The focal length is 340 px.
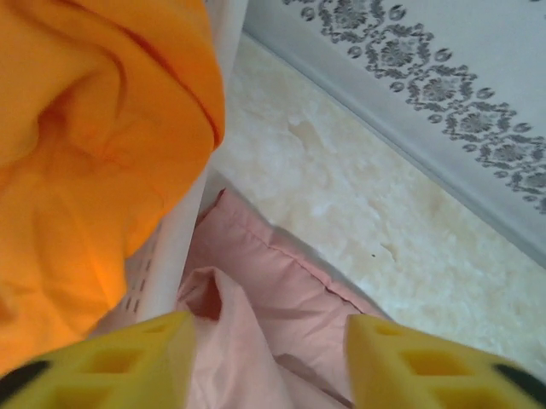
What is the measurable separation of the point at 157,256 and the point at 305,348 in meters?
0.189

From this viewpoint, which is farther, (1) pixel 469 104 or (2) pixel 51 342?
(1) pixel 469 104

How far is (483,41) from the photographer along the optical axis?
280mm

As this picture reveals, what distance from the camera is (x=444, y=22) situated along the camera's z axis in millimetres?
278

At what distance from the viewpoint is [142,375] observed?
0.061 meters

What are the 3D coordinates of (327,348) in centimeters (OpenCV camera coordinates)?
(5.5, 13.0, 30.6)

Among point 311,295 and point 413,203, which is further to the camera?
point 413,203

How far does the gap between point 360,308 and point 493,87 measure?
9.57 inches

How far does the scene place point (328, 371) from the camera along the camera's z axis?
300 mm

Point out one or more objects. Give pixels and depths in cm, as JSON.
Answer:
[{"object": "yellow-orange shorts", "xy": [86, 153], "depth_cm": 12.8}]

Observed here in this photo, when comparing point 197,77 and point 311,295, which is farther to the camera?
point 311,295

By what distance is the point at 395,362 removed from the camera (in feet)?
0.214

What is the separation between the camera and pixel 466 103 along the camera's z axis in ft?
1.110

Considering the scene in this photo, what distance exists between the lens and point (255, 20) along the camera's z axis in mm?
335

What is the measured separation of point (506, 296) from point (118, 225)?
0.486 metres

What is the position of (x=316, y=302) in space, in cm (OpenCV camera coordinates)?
(4.4, 8.7, 30.6)

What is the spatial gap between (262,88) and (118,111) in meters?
0.222

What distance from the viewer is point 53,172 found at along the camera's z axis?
0.121m
